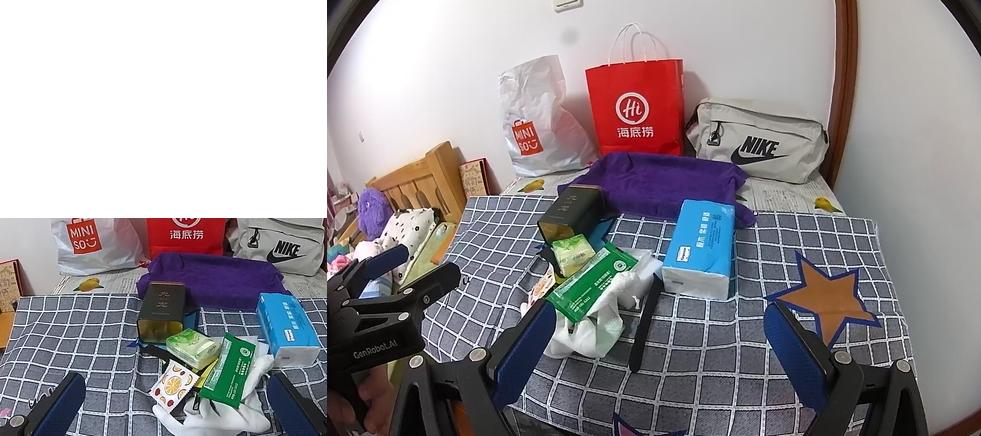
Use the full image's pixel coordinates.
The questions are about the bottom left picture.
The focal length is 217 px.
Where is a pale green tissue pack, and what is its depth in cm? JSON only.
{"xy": [193, 349], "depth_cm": 31.6}
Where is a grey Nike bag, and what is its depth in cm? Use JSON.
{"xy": [280, 243], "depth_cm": 58.5}
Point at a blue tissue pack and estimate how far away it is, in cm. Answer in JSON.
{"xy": [286, 328], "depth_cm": 34.4}
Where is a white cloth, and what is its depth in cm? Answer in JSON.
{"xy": [216, 420], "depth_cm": 24.3}
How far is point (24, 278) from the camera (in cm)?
75.4
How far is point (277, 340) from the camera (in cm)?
33.3
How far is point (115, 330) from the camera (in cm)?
42.0
